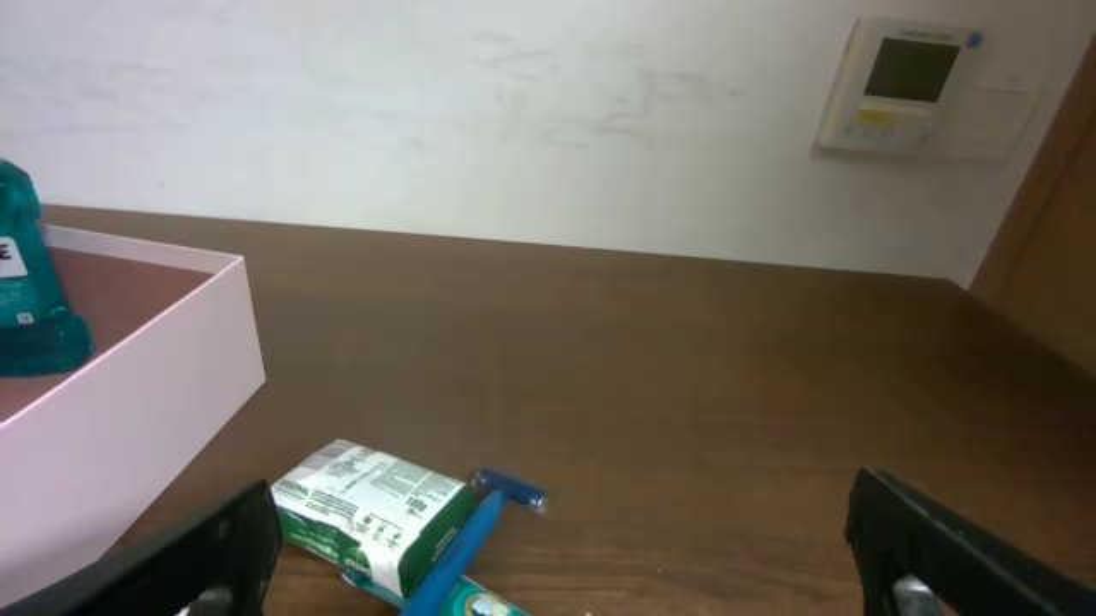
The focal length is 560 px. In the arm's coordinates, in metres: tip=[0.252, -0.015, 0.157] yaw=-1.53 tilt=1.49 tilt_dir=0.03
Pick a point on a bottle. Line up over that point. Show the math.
Bottle: at (26, 272)
Going straight down, the gripper lands: below the image
Error right in the image: about -0.288 m
Error up in the image: about 0.217 m
Image right, in the arm's axes = (cos(yaw), sin(yaw)) = (cos(-1.53), sin(-1.53)) = (0.041, -0.999)
Image up, in the arm's axes = (-sin(yaw), cos(yaw)) = (0.999, 0.041)
Move = error right * image right + error up * image up = -0.288 * (0.041, -0.999) + 0.217 * (0.999, 0.041) = (0.205, 0.297) m
New position = tip + move = (0.252, -0.015) + (0.205, 0.297) = (0.457, 0.282) m
Length of the move = sqrt(0.205^2 + 0.297^2) = 0.361 m
Lined up to begin with (within 0.02 m)? 0.361 >= 0.02, so no
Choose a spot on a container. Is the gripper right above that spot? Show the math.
Container: at (154, 370)
Going straight down, the gripper lands: below the image
Error right in the image: about -0.176 m
Error up in the image: about 0.148 m
Image right, in the arm's axes = (cos(yaw), sin(yaw)) = (cos(-1.53), sin(-1.53)) = (0.041, -0.999)
Image up, in the arm's axes = (-sin(yaw), cos(yaw)) = (0.999, 0.041)
Move = error right * image right + error up * image up = -0.176 * (0.041, -0.999) + 0.148 * (0.999, 0.041) = (0.141, 0.182) m
New position = tip + move = (0.252, -0.015) + (0.141, 0.182) = (0.393, 0.167) m
Length of the move = sqrt(0.141^2 + 0.182^2) = 0.230 m
Lined up (within 0.02 m)? 0.230 >= 0.02, so no
